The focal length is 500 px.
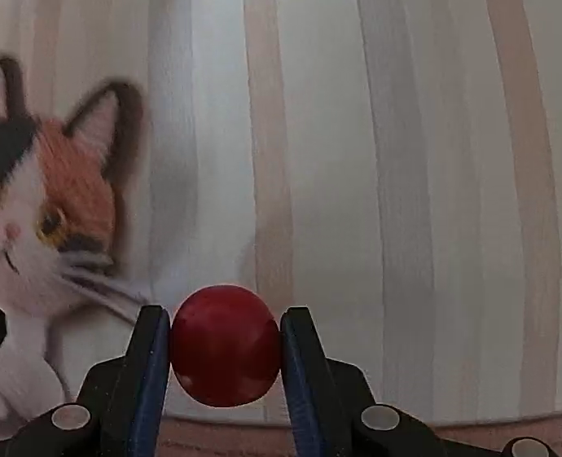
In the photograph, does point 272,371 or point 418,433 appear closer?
point 418,433

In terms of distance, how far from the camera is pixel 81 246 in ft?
0.59

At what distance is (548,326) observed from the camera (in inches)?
5.57

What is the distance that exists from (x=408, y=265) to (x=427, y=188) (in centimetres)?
2.4

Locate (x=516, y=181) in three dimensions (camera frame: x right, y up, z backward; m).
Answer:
(0.074, 0.013, -0.144)

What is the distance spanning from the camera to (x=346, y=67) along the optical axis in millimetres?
157

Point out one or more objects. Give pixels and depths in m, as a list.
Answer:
- stemless red cherry tomato (225,358): 0.108 m
- striped cloth (512,48): 0.144 m

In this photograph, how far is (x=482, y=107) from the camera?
147mm

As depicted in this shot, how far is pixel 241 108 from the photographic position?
0.543 feet

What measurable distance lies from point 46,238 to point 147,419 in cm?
12.6

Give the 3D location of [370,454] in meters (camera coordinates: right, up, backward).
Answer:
(0.015, -0.035, -0.073)

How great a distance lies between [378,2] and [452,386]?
0.414 ft

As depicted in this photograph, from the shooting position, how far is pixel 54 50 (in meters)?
0.18

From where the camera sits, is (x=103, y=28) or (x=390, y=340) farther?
(x=103, y=28)

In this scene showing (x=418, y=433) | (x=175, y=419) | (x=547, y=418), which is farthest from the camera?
(x=175, y=419)

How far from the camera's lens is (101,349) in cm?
17.7

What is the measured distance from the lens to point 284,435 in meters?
0.16

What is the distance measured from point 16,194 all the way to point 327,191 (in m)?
0.13
